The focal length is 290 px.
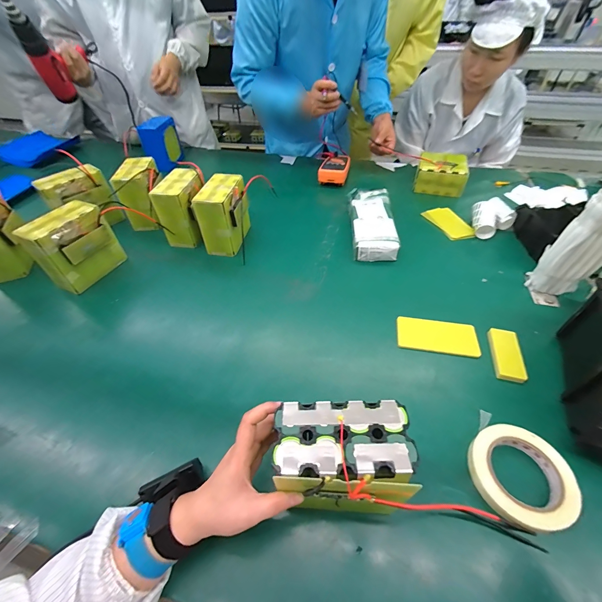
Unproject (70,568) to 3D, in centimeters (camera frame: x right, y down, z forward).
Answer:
(-22.3, 25.8, 28.0)

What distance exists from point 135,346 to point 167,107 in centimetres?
102.1

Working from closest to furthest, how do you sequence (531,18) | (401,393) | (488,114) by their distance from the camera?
(401,393), (531,18), (488,114)

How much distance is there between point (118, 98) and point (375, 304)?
4.450 ft

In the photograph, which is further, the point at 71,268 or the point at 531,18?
the point at 531,18

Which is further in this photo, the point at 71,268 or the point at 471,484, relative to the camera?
the point at 71,268

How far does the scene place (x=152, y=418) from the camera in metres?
0.454

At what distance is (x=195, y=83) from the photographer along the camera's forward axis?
1.152m

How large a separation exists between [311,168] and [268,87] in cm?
28.7

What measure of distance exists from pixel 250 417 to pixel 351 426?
0.107 metres

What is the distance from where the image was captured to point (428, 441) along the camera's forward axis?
0.413 m

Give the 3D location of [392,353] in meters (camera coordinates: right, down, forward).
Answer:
(0.164, 0.095, 0.522)

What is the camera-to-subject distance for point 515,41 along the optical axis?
0.807 m

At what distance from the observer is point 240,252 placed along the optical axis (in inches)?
28.40

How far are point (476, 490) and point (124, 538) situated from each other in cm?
40.5

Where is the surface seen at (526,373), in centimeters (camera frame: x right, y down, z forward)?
(36.6, 11.8, 47.0)

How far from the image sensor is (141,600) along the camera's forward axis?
28.7cm

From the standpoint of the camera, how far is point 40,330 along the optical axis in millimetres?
581

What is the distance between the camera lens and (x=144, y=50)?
96.4cm

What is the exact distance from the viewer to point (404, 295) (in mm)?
614

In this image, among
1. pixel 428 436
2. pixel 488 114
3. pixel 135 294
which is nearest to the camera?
pixel 428 436

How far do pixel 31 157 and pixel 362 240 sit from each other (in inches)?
47.72

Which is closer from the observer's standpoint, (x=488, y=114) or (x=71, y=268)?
(x=71, y=268)
